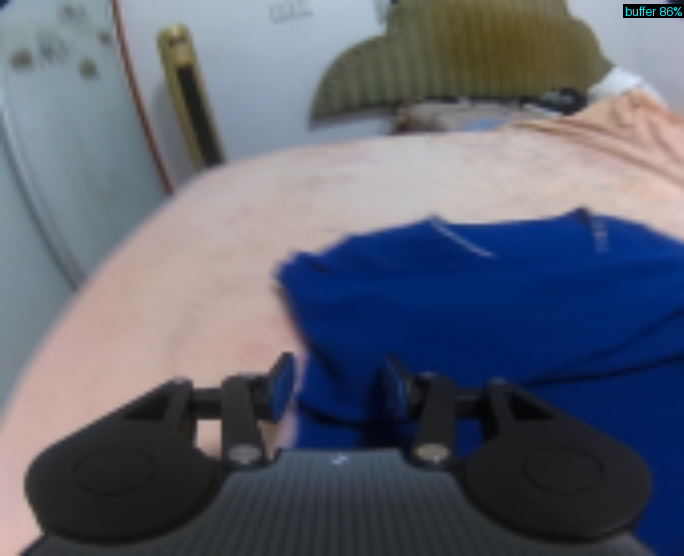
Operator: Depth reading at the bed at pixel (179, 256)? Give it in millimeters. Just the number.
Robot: 361
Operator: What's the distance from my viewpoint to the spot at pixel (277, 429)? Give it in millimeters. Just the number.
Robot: 171
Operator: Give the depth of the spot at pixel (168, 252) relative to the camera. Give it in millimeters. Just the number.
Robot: 376
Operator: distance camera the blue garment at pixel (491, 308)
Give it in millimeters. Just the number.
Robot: 200
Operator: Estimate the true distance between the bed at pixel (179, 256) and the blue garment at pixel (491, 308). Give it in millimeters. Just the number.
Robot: 345
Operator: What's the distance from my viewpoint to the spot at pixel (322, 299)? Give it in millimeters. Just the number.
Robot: 226
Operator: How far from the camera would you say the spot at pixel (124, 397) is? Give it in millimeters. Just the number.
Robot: 198
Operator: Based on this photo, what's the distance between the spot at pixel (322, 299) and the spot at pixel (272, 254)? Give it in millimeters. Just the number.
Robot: 120
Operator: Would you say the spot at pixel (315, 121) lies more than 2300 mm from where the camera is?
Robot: No
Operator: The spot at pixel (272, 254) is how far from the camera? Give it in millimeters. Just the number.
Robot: 323
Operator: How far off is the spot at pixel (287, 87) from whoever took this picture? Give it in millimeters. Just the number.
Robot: 1173
